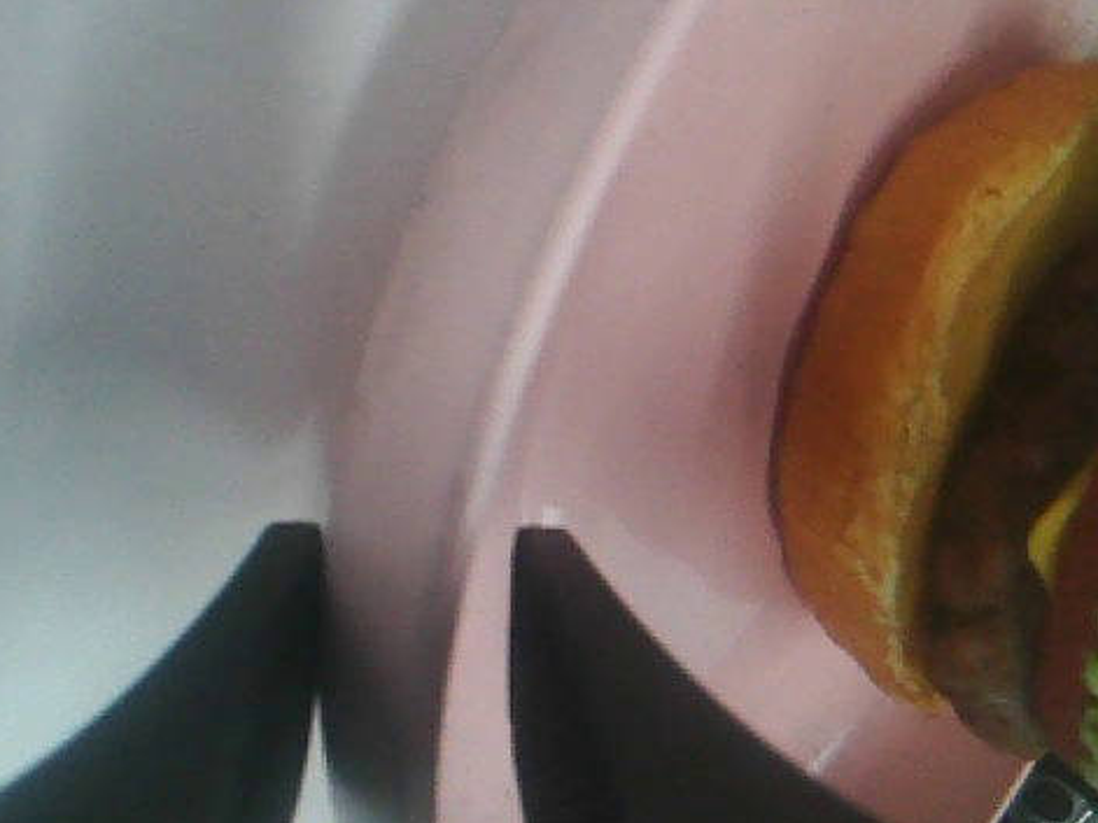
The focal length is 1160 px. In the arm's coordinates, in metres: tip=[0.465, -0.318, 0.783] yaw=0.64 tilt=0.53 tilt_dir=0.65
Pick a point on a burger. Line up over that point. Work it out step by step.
Burger: at (989, 467)
Going straight down, the gripper lands at: (341, 521)
Offset right in the picture ≈ 0.073 m
Offset up in the picture ≈ 0.003 m
Picture right, in the arm's axes = (cos(yaw), sin(yaw)) = (cos(0.64), sin(0.64)) = (0.802, 0.597)
Picture up, in the arm's axes = (-sin(yaw), cos(yaw)) = (-0.597, 0.802)
Move = offset right × picture right + offset up × picture up = 0.073 × (0.802, 0.597) + 0.003 × (-0.597, 0.802) = (0.057, 0.046) m
New position = tip + move = (0.465, -0.318) + (0.057, 0.046) = (0.522, -0.272) m
Distance to move = √(0.057² + 0.046²) = 0.073 m
Already lined up (within 0.02 m)? 0.073 ≥ 0.02, so no
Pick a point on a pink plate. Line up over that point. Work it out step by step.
Pink plate: at (663, 257)
Going straight down, the gripper lands at: (341, 521)
Offset right in the picture ≈ 0.044 m
Offset up in the picture ≈ 0.027 m
Picture right, in the arm's axes = (cos(yaw), sin(yaw)) = (cos(0.64), sin(0.64)) = (0.802, 0.597)
Picture up, in the arm's axes = (-sin(yaw), cos(yaw)) = (-0.597, 0.802)
Move = offset right × picture right + offset up × picture up = 0.044 × (0.802, 0.597) + 0.027 × (-0.597, 0.802) = (0.019, 0.048) m
New position = tip + move = (0.465, -0.318) + (0.019, 0.048) = (0.484, -0.270) m
Distance to move = √(0.019² + 0.048²) = 0.052 m
Already lined up (within 0.02 m)? 0.052 ≥ 0.02, so no
